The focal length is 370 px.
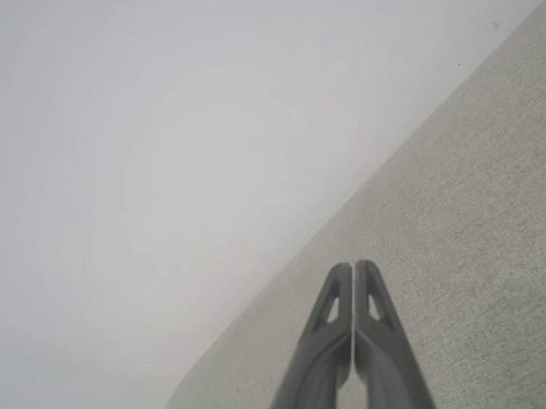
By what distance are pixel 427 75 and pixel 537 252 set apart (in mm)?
439

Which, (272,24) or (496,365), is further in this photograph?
(272,24)

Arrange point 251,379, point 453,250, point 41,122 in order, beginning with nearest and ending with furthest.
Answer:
point 453,250, point 251,379, point 41,122

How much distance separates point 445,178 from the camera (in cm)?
27.9

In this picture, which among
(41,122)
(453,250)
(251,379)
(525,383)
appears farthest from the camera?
(41,122)

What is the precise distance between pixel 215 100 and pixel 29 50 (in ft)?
0.744

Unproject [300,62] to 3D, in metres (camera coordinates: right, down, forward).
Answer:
(0.040, -0.203, 0.537)

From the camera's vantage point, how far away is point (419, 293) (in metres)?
0.232

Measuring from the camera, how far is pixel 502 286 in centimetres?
18.0

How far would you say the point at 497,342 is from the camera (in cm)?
16.8

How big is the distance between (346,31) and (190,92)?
233mm

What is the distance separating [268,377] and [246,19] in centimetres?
43.4

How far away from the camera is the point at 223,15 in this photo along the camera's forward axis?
50.0 cm

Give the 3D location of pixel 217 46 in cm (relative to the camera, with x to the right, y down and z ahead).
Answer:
(-7.1, -20.8, 51.6)

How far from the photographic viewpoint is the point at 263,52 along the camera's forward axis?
525 mm

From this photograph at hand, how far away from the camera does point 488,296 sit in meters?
0.184

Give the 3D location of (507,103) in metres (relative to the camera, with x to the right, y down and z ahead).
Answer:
(0.180, -0.079, 0.263)

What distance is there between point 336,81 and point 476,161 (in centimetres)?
33.0

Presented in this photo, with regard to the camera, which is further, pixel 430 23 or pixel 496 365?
pixel 430 23

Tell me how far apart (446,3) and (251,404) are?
55.3 centimetres

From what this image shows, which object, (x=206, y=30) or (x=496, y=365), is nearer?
(x=496, y=365)

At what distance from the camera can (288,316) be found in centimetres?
40.4

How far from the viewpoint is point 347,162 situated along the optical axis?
0.598 metres
